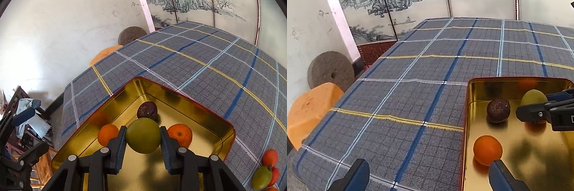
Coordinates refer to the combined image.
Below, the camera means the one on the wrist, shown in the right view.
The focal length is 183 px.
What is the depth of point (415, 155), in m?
0.253
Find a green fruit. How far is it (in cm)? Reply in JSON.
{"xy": [533, 98], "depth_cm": 21.2}
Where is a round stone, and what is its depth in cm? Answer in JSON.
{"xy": [331, 71], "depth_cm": 143.0}
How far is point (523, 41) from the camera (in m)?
0.443
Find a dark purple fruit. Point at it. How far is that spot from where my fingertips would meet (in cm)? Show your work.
Where the fingertips would meet: pixel (427, 158), depth ≈ 13.1 cm
Dark purple fruit: pixel (498, 110), depth ≈ 25.0 cm
Ahead = object depth − fingertip depth = 25.0 − 13.1 = 11.9 cm
Right of the fingertips ≈ 10.2 cm
Down from the fingertips ≈ -3.6 cm
Total distance = √(ahead² + right² + down²) = √(11.9² + 10.2² + (-3.6)²) = 16.1 cm
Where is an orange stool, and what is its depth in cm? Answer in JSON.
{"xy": [314, 111], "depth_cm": 69.2}
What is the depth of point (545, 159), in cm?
20.0
